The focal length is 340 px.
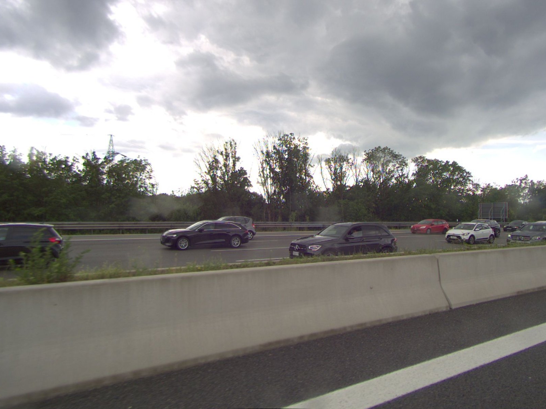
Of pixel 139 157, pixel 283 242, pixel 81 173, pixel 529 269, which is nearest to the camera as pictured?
pixel 529 269

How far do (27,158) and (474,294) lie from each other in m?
70.0

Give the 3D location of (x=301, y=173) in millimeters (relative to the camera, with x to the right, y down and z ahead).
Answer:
(6846, -7032, 79958)

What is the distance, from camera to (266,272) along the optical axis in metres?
3.79

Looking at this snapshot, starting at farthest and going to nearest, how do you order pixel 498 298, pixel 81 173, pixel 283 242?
pixel 81 173 > pixel 283 242 > pixel 498 298

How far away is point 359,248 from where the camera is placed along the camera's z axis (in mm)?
8406

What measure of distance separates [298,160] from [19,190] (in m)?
52.9

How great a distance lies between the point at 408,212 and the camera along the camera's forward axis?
7869 cm

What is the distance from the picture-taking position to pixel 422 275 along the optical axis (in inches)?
205

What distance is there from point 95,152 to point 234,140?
2575 centimetres

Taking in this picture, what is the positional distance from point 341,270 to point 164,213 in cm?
6934

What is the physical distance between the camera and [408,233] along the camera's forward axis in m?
29.3

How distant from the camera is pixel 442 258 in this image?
5.49 meters

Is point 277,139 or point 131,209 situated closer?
point 131,209

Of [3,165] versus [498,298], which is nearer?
[498,298]

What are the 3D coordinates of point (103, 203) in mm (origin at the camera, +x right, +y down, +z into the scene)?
(-27939, -168, 55450)

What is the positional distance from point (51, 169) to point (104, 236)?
36.5 meters

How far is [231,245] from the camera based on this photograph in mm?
17994

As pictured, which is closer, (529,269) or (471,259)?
(471,259)

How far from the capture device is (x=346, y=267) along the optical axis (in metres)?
4.43

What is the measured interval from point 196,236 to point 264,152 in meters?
45.3

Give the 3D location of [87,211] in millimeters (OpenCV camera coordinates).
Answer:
(-35312, 1297, 63659)

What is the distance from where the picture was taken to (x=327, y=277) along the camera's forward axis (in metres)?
4.26
